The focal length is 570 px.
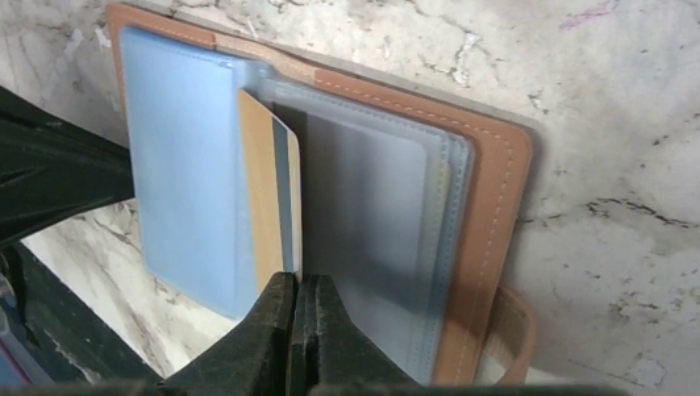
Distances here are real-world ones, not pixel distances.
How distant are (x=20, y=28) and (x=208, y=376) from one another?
0.826 ft

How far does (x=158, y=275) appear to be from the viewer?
0.721 feet

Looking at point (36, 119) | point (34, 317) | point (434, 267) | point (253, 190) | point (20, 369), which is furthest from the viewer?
point (20, 369)

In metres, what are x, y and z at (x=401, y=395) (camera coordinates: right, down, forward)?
(0.003, 0.012, 0.033)

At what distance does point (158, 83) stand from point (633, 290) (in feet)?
0.479

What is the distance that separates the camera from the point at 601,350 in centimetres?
13.1

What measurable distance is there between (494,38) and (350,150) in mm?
47

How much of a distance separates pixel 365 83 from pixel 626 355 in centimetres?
8.8

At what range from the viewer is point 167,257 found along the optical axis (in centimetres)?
21.1

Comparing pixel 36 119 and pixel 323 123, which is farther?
pixel 36 119

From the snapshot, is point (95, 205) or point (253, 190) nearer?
point (253, 190)

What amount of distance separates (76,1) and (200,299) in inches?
5.03

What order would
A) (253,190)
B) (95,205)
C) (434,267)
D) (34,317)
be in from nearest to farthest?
(434,267), (253,190), (95,205), (34,317)

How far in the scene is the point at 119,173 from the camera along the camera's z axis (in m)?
0.212

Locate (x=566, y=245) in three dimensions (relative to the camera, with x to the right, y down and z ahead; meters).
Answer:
(0.048, 0.011, 0.127)

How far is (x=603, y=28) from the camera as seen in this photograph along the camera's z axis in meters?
0.108

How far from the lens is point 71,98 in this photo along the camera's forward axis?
0.253 meters

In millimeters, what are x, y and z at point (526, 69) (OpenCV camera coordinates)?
(36, -27, 120)

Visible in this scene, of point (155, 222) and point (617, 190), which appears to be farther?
point (155, 222)

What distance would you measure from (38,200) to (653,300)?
203 mm

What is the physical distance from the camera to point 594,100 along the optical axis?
0.372 feet

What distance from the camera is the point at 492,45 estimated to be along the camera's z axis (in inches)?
4.84

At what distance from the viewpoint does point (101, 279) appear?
30.5cm
